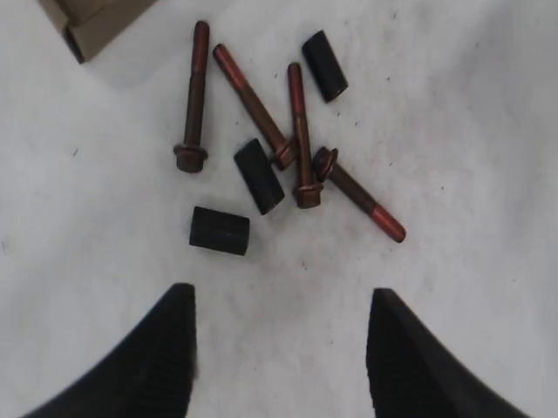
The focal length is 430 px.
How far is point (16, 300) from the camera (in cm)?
21.0
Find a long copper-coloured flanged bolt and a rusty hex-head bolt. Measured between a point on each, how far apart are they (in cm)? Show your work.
Long copper-coloured flanged bolt: pixel (326, 167), depth ≈ 24.0 cm
Rusty hex-head bolt: pixel (190, 154), depth ≈ 22.0 cm
Difference across the image ≈ 7.2 cm
Depth difference = 24.0 − 22.0 = 2.0 cm
Total distance = √(difference across the image² + depth difference²) = √(7.2² + 2.0²) = 7.5 cm
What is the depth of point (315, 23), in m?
0.26
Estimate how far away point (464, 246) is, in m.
0.28
